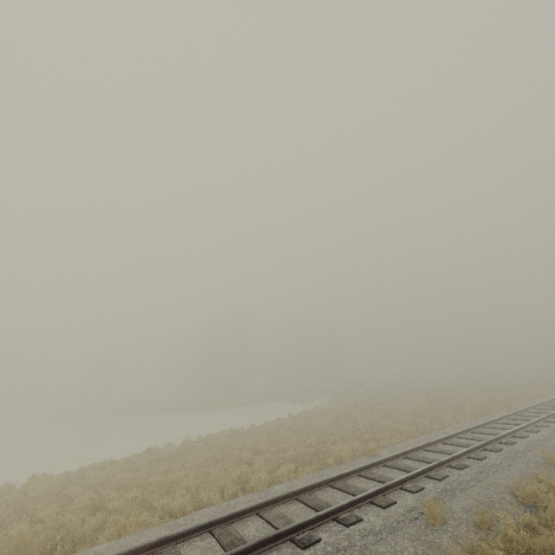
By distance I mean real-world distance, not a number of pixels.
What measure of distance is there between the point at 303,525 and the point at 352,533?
1050mm

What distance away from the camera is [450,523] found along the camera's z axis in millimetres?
6188

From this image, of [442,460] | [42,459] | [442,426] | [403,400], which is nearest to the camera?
[442,460]

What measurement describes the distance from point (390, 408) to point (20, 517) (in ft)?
79.7

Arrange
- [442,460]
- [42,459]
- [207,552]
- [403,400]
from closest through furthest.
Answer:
1. [207,552]
2. [442,460]
3. [42,459]
4. [403,400]

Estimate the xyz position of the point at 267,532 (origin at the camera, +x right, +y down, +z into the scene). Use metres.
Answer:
(-0.22, 5.72, 6.24)

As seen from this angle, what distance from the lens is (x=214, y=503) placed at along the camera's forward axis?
8508mm

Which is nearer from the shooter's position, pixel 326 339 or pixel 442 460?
pixel 442 460

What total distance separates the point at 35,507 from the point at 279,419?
14961mm

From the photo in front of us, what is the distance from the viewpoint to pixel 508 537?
18.9ft

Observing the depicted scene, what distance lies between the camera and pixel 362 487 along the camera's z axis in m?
8.05

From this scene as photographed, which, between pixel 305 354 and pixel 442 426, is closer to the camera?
pixel 442 426

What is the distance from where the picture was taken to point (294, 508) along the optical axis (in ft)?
23.6

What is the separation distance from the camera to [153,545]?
231 inches

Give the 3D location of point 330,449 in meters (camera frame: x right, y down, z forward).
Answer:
(2.47, 7.96, 12.83)

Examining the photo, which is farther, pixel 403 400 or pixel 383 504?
pixel 403 400
